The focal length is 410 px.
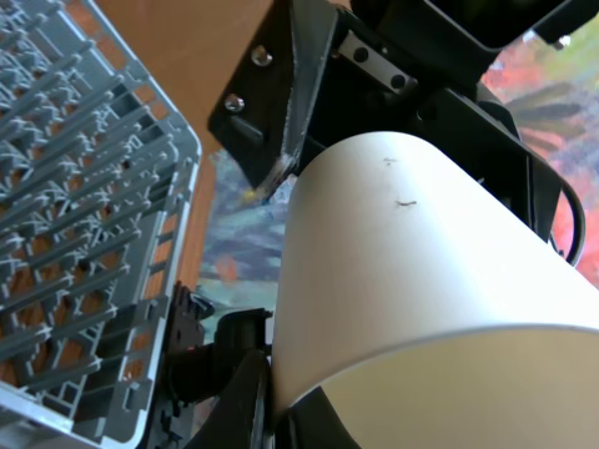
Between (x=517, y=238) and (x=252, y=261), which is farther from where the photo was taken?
(x=252, y=261)

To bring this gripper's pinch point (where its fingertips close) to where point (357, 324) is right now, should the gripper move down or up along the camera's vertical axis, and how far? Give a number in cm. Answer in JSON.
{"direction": "up", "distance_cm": 1.7}

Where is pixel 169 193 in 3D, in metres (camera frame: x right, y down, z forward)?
(-0.181, -0.042, 0.553)

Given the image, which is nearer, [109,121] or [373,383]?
[373,383]

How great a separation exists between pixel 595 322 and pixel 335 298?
0.042m

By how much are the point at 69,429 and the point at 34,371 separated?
118 mm

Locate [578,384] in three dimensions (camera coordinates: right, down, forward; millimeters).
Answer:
(65, 38, 98)

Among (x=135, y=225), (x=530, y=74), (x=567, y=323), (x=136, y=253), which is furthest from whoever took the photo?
(x=530, y=74)

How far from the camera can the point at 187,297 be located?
0.593 m

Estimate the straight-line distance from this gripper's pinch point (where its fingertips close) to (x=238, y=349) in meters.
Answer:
0.354

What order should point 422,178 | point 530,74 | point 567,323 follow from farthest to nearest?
point 530,74, point 422,178, point 567,323

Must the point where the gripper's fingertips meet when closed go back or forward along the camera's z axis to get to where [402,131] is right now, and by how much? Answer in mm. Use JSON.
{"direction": "forward", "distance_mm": 89}

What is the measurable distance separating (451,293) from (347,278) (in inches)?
0.79

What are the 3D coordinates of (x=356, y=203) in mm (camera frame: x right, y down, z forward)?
(14, -5, 103)

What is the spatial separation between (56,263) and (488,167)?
0.427 meters

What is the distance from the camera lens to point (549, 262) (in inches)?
3.14

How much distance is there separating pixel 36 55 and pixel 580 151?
3.550 ft

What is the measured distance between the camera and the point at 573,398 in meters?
0.099

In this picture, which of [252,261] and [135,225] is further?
[252,261]

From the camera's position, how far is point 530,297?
0.069 meters

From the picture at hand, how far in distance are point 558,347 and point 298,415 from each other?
73 millimetres

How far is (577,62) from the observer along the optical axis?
3.002 ft

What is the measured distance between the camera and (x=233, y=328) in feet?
1.460

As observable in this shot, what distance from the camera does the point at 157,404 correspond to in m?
0.447

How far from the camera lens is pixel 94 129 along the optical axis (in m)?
0.527

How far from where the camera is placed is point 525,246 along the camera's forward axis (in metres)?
0.083

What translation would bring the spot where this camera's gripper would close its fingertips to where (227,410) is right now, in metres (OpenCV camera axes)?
(-0.005, -0.004, -0.031)
